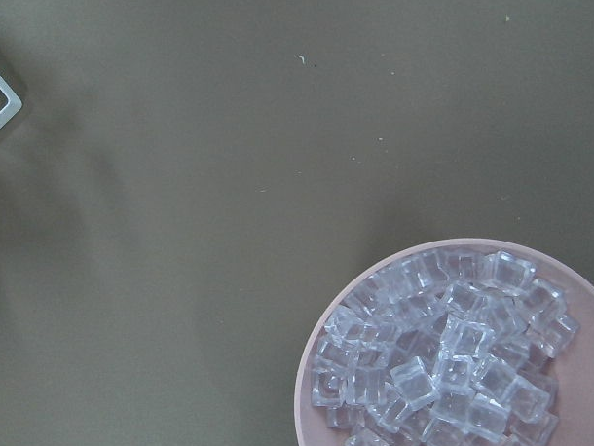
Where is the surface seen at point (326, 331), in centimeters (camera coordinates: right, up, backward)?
(1.8, -6.6, -27.5)

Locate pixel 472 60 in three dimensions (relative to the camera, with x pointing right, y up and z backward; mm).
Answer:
(131, 121, -338)

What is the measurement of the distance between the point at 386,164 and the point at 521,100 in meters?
0.11

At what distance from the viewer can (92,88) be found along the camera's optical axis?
35.9 centimetres

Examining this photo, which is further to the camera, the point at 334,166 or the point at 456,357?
the point at 334,166

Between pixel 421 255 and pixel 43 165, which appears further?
pixel 43 165

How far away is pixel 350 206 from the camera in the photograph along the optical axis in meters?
0.35

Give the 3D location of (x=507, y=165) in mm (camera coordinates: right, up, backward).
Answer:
(159, 44, -340)

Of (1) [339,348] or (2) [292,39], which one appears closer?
(1) [339,348]

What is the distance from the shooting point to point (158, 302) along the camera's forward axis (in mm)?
364

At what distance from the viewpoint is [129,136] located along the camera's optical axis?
0.36 metres

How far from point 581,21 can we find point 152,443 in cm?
46.7

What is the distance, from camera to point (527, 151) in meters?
0.34

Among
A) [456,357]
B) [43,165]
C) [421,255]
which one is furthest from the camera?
[43,165]

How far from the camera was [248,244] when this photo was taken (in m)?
0.36

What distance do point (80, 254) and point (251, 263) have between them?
0.457 ft

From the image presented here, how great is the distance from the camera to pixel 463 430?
0.987 ft

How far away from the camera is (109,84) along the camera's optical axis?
0.36 m

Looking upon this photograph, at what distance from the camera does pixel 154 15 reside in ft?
1.16

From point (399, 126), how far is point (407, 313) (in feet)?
0.47

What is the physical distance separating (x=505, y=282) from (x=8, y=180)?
1.244 feet

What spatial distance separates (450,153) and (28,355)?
1.232 feet

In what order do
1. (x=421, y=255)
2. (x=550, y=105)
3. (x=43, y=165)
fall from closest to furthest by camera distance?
(x=421, y=255), (x=550, y=105), (x=43, y=165)
